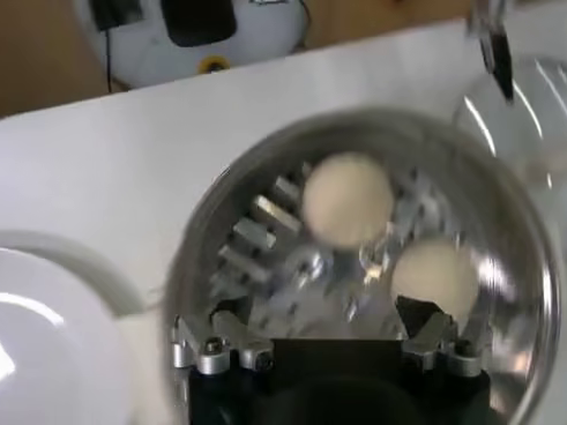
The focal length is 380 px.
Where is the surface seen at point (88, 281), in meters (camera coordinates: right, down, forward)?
(-0.224, 0.079, 0.447)

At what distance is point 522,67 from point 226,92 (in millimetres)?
413

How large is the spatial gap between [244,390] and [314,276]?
0.659ft

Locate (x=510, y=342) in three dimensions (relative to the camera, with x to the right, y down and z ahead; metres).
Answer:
(0.190, 0.109, 0.302)

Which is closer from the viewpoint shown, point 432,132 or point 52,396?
point 432,132

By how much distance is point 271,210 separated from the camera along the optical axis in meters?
0.325

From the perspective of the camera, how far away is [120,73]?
925 millimetres

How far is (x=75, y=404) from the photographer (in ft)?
1.454

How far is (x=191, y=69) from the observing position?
940 millimetres

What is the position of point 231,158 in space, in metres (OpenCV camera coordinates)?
(-0.063, -0.066, 0.468)

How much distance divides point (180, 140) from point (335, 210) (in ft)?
0.780

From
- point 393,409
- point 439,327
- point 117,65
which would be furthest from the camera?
point 117,65

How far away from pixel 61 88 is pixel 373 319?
3.697 ft

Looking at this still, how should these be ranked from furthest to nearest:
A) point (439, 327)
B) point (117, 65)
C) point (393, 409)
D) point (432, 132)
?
point (117, 65) → point (432, 132) → point (439, 327) → point (393, 409)

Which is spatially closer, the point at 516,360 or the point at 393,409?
the point at 393,409

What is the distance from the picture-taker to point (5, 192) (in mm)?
437

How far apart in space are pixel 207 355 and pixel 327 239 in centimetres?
18.7

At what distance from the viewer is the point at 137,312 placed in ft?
1.486

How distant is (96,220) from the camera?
0.448 meters

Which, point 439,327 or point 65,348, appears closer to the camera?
point 439,327

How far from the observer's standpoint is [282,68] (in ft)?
1.563

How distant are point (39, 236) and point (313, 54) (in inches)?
15.31

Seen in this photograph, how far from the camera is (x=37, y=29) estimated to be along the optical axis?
1.091 meters
